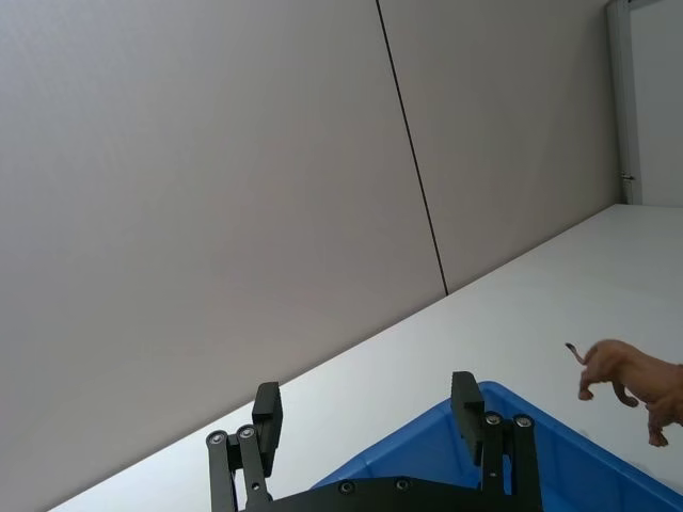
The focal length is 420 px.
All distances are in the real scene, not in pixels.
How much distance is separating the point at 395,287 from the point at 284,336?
17.2 centimetres

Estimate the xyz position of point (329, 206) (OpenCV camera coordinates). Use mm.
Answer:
(-18, -55, 536)

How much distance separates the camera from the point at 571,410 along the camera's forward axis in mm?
375

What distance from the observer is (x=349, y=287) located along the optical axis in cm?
56.7

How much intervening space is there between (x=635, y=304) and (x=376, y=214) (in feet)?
1.08

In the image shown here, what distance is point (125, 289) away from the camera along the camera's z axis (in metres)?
0.44

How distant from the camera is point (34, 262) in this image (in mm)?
401

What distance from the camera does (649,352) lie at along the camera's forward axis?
414mm

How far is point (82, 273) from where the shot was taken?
42.1 cm

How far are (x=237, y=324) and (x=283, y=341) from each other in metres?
0.07

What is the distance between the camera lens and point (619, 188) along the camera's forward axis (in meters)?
0.77

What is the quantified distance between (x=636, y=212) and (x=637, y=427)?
1.668 ft

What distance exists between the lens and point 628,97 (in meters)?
0.69

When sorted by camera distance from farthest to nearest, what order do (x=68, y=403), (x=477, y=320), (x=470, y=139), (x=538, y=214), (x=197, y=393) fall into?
1. (x=538, y=214)
2. (x=470, y=139)
3. (x=477, y=320)
4. (x=197, y=393)
5. (x=68, y=403)

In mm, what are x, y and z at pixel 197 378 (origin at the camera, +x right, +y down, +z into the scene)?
(-170, 151, 491)

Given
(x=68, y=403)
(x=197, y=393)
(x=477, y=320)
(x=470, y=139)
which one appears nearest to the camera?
(x=68, y=403)

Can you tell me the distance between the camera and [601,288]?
1.778 ft

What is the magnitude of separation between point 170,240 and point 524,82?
21.88 inches

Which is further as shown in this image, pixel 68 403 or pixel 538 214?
pixel 538 214

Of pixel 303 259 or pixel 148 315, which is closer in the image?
pixel 148 315

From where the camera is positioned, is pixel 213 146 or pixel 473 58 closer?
pixel 213 146

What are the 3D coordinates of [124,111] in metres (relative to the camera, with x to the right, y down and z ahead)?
(-0.222, -0.140, 0.423)

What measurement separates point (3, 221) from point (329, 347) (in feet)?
1.25
